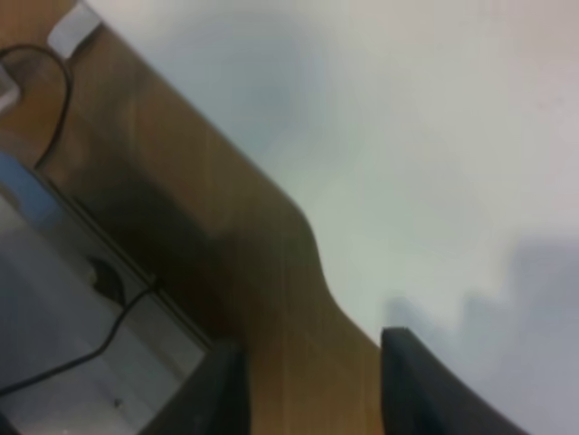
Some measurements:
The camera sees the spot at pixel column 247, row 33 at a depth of 34 cm.
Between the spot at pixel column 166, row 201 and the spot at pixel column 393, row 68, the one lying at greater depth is the spot at pixel column 166, row 201.
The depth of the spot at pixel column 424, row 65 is 33 cm.
